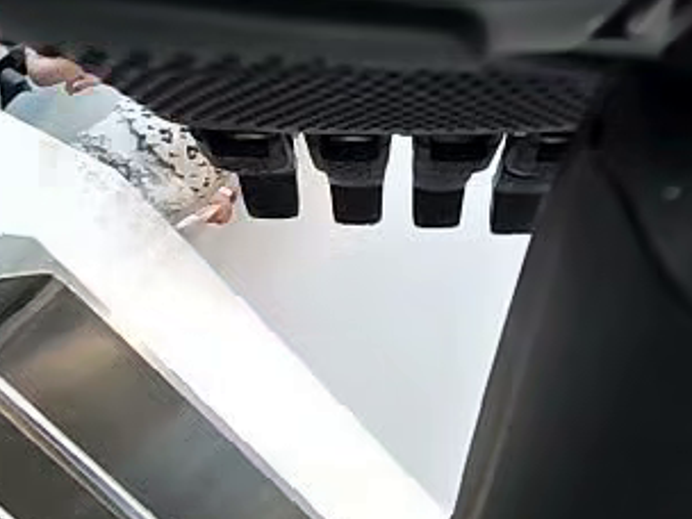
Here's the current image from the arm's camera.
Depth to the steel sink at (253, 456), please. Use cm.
36.0 cm

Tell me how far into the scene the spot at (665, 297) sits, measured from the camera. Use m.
0.046 m

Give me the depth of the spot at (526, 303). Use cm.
6.0 cm

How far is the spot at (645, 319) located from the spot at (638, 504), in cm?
1.4 cm

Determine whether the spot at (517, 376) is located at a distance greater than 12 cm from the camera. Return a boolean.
False

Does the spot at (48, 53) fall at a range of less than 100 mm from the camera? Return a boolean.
True

